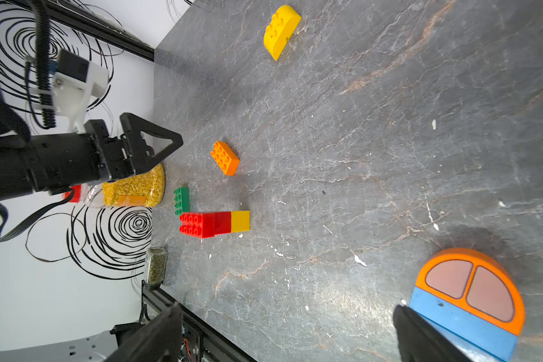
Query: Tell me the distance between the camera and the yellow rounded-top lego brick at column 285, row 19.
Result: 30.8cm.
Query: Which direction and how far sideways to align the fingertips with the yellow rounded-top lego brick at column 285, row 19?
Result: 0.8cm left.
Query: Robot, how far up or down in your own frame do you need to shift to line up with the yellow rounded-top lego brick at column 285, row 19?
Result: 15.7cm up.
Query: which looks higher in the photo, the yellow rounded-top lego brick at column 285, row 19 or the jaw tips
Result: The yellow rounded-top lego brick at column 285, row 19.
